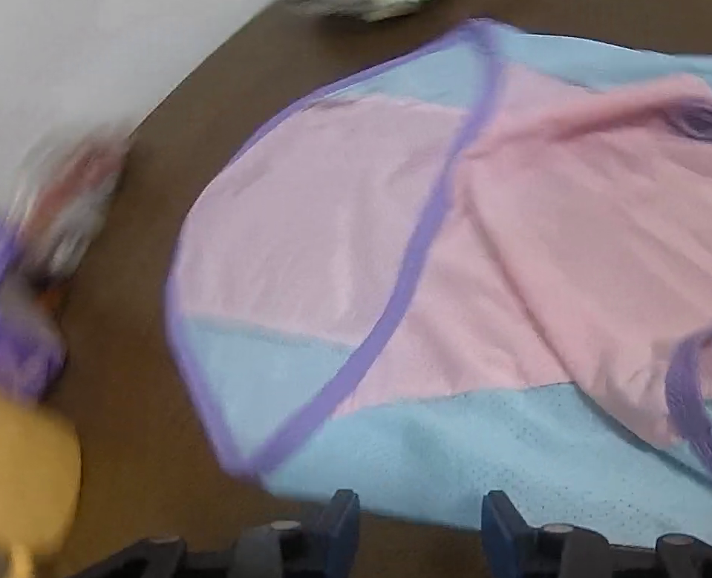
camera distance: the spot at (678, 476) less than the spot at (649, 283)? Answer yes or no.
yes
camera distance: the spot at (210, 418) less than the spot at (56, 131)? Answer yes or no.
yes
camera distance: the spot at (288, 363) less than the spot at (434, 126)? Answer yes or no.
yes
